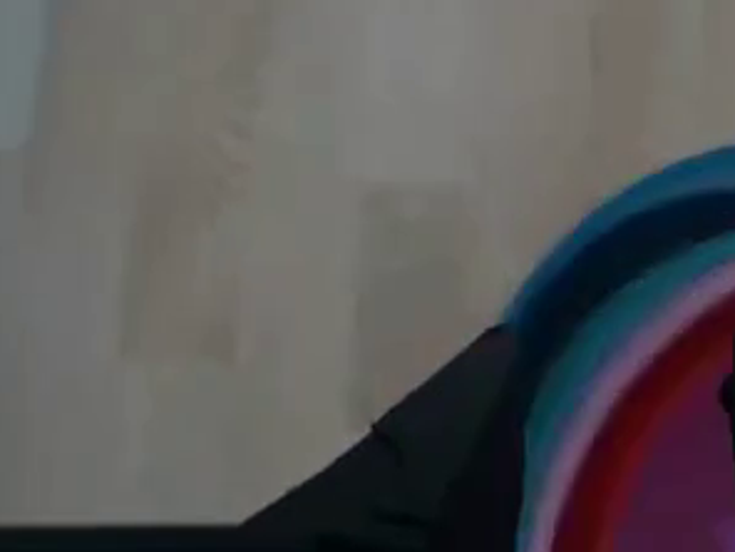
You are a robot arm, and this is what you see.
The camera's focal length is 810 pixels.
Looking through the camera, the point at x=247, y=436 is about 31.1 centimetres away.
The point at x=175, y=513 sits 31.1 centimetres from the camera.
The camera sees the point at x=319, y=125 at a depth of 32.2 centimetres.
